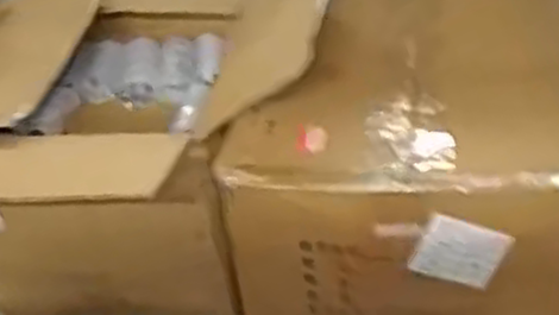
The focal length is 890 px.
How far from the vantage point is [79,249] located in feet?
4.431

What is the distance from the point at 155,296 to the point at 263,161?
14.89 inches

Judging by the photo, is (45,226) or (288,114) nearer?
(288,114)

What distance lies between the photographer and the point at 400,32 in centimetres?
130.9

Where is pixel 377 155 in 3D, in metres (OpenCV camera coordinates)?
(0.125, -0.003, 1.125)

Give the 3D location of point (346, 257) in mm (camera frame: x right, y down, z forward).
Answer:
(85, 125, 1117)

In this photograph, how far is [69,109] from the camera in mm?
1447

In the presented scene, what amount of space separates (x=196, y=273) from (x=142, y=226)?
11.5cm

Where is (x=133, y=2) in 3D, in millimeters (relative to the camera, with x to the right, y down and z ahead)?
(-248, -264, 1515)

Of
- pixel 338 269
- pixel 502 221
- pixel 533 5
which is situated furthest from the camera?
pixel 533 5

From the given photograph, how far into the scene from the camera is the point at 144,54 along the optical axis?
153.9 centimetres

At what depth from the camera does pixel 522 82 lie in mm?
1262

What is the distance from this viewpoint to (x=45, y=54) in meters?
1.390

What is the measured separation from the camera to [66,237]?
1.340 metres

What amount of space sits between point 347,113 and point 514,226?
27.7cm

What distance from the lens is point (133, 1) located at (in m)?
1.516

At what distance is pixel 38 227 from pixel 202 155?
30.1cm

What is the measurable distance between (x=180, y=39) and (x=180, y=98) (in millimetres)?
146

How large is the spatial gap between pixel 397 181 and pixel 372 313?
220 millimetres

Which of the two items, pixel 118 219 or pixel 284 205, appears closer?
pixel 284 205

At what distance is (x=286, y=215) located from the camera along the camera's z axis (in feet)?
3.575

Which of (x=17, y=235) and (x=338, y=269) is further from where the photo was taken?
(x=17, y=235)

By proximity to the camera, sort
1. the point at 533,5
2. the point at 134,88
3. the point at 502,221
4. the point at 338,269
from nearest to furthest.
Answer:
the point at 502,221
the point at 338,269
the point at 533,5
the point at 134,88
